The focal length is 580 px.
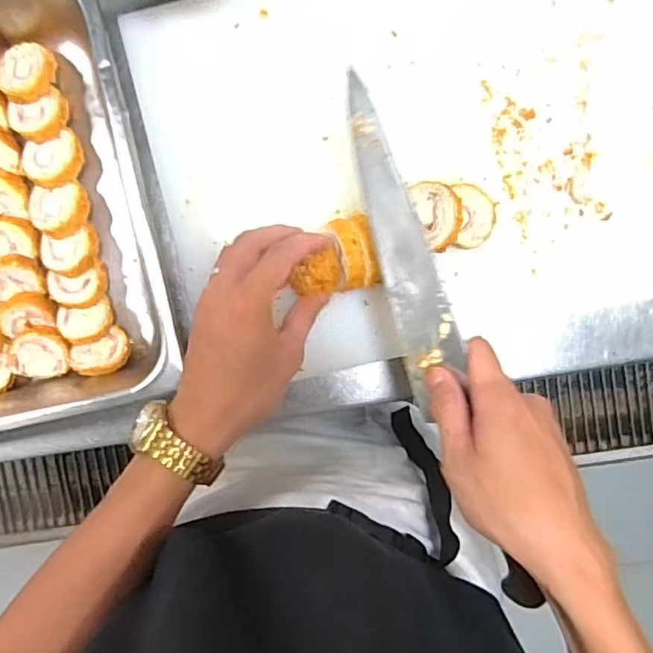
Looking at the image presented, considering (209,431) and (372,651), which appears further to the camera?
(209,431)

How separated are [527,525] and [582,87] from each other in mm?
342

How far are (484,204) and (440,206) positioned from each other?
0.04m

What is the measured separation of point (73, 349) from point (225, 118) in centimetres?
22.3

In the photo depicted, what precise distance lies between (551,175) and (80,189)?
0.38m

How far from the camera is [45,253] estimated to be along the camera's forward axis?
1.537ft

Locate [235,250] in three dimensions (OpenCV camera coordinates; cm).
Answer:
(-6.4, -5.3, 40.8)

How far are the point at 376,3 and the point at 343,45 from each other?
42 millimetres

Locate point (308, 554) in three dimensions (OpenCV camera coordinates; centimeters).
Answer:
(-1.0, 12.2, 30.4)

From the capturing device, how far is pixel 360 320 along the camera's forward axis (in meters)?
0.48

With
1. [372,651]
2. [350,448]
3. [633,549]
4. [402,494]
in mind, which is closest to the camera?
[372,651]

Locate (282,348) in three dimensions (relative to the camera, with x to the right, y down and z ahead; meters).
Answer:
(-0.030, 0.015, 0.390)

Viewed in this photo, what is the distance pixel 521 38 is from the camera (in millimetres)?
459

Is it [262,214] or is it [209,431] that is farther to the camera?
[262,214]

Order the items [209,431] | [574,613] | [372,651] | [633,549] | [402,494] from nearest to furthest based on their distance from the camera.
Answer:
[372,651] → [574,613] → [209,431] → [402,494] → [633,549]

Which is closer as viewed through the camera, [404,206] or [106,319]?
[404,206]

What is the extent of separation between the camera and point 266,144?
1.547 feet

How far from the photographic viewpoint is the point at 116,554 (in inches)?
13.64

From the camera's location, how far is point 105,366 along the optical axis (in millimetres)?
461

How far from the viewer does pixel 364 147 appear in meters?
0.39

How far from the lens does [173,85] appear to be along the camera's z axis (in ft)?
1.53

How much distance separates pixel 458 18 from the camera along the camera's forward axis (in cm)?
46.2

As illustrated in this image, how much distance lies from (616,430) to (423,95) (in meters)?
1.21
